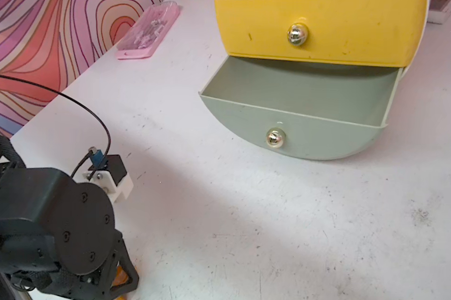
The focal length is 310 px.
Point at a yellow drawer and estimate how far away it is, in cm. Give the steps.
Pixel: (364, 26)
Edges: (221, 36), (424, 24)
Size in the image = √((424 - 221)² + (36 - 24)²) = 203 px
Actual size ≈ 23.4 cm
Depth = focal length · actual size / size in the image = 310 · 23.4 / 203 = 35.7 cm
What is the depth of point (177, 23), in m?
0.781
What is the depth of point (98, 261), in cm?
22.8
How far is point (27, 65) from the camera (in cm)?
74.4
